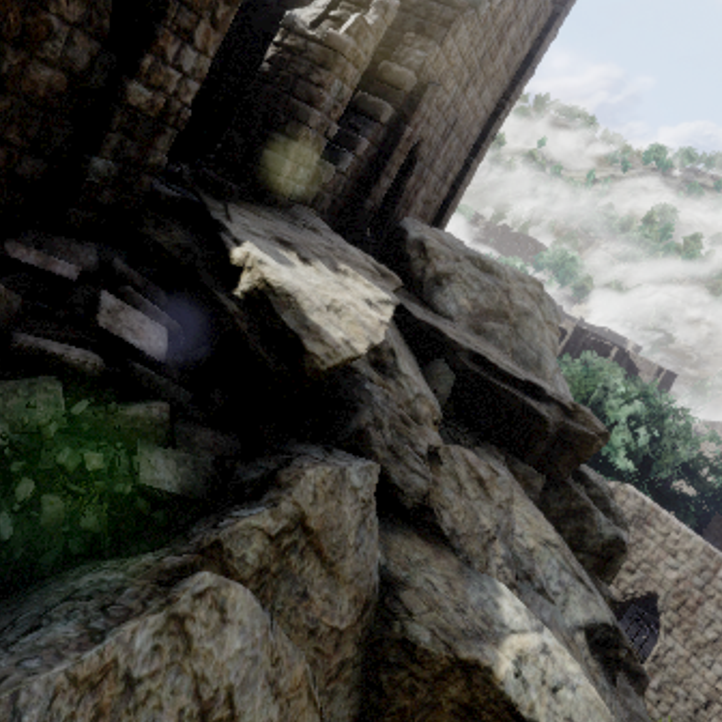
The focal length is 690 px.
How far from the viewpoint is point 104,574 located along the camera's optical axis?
4.38 metres

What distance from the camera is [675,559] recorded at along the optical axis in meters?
31.3

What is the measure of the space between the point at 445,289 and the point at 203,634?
45.3 feet

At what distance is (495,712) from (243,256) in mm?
5228

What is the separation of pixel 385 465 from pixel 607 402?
110 ft

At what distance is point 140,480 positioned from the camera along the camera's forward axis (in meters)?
5.96

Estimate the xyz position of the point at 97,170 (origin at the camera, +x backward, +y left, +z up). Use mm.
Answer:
(-7329, 3032, 2188)

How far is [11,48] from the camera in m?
5.72

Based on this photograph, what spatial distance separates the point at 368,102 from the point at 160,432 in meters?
11.2

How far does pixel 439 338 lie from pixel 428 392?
109 inches

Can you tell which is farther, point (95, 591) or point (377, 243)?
point (377, 243)

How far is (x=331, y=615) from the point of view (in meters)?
6.80

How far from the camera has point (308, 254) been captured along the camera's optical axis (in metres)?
10.0

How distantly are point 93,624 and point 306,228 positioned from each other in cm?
875

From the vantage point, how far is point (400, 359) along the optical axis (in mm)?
12289

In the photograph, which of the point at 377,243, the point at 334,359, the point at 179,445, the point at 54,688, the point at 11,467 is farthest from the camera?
the point at 377,243

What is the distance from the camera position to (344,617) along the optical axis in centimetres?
698

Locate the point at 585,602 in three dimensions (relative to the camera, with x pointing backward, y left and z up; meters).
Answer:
(-11.72, -3.16, -3.39)

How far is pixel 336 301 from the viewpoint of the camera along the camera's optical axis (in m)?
8.61

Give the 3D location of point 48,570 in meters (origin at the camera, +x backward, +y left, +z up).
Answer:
(-5.10, 2.32, -1.51)

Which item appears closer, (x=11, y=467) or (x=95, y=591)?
(x=95, y=591)

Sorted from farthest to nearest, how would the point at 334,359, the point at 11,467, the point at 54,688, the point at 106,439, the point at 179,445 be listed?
the point at 334,359 > the point at 179,445 > the point at 106,439 > the point at 11,467 > the point at 54,688
